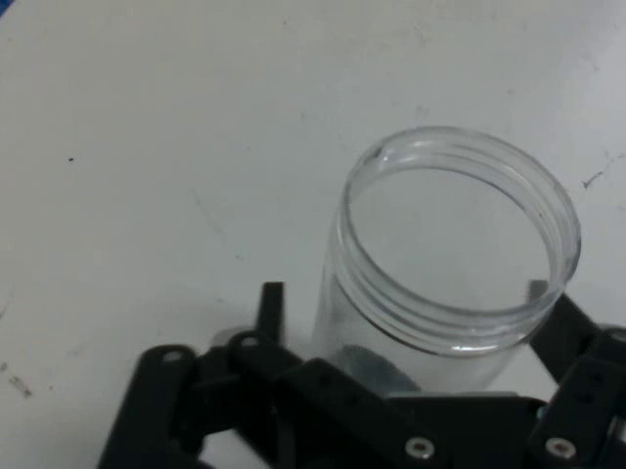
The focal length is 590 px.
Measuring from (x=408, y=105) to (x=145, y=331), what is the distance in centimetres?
25.0

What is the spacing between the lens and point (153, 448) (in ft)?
0.34

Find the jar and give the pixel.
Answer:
(455, 258)

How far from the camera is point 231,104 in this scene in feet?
1.41

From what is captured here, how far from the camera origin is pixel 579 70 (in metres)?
0.47

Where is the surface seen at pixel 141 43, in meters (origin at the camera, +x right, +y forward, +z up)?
(-0.133, 0.461, 0.148)

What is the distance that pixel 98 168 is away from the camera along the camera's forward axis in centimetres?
38.7

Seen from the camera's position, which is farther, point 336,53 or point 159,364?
point 336,53

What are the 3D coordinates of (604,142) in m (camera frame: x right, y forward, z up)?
(0.209, 0.429, 0.066)

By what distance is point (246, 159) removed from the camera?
1.312 ft

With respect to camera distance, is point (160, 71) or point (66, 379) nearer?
point (66, 379)

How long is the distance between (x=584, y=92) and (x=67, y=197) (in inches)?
15.04

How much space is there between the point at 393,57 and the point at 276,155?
0.14 meters

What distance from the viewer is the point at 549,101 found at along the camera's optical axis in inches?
17.80

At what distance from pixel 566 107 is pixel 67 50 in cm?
37.9

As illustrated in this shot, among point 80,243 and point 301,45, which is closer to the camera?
point 80,243

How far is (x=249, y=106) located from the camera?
42.9 cm

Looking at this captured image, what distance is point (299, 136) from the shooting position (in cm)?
41.6
